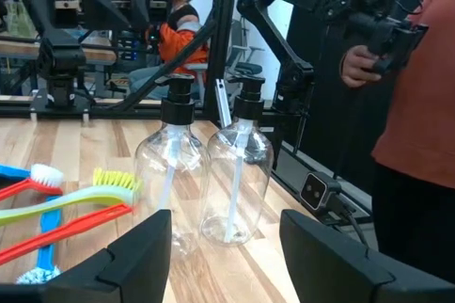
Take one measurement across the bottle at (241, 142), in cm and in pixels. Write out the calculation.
Actual size ≈ 19.2 cm
Edge pixels: (232, 244), (247, 76)
Apparent size = √((247 − 232)² + (244 − 76)²) = 169 px
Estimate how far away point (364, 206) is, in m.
2.258
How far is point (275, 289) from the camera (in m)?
0.312
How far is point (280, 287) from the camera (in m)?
0.314
